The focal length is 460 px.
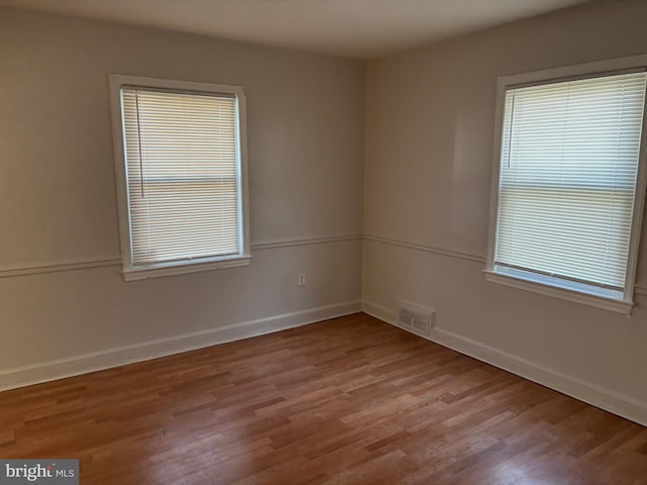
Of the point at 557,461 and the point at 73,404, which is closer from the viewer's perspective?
the point at 557,461

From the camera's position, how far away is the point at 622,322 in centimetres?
279

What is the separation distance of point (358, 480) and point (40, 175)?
2.74 meters

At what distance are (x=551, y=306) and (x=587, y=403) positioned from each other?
641 mm

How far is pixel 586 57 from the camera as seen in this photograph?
2.80 meters

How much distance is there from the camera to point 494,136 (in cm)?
336

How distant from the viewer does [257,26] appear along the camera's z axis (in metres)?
3.27

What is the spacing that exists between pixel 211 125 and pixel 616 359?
10.7 feet

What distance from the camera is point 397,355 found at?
3.74 metres

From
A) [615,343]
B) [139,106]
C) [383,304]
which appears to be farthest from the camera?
[383,304]

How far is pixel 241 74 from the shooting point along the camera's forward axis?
3744mm

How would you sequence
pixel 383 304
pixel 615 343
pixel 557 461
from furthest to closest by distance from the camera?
pixel 383 304 → pixel 615 343 → pixel 557 461

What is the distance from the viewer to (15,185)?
3.00 meters

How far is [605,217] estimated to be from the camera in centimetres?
281

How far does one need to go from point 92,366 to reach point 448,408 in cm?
255

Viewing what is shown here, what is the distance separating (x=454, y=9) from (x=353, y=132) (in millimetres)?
1725

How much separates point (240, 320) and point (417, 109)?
2.40 meters

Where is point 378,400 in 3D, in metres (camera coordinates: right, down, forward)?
(0.36, 1.04, 3.01)

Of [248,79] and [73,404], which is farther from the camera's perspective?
[248,79]

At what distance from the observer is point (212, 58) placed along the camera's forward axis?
360 centimetres

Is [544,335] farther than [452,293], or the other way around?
[452,293]

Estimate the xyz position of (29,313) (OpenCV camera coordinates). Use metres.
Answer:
(-2.02, 0.49, 3.16)

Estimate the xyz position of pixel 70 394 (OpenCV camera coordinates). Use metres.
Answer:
(-1.69, 1.02, 3.07)
